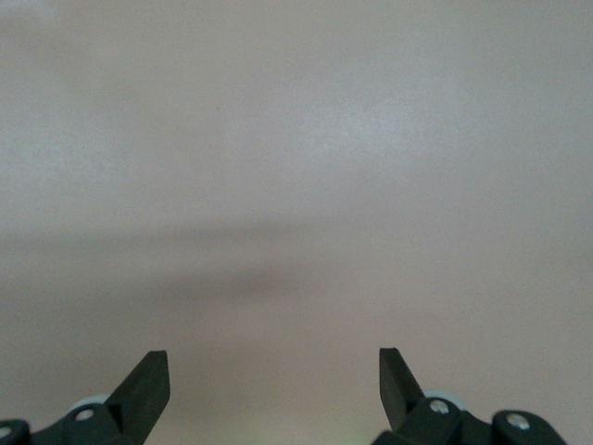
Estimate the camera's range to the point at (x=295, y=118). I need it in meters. 0.593 m.
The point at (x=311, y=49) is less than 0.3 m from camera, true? No.
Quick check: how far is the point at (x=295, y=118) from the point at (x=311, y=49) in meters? 0.111 m.
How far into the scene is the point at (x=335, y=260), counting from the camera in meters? 0.626 m.
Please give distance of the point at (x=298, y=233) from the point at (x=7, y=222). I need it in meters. 0.523 m.
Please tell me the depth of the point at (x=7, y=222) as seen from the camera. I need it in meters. 0.637 m.
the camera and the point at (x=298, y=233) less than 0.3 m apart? No.
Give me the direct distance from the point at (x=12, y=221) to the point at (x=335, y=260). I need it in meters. 0.582 m.
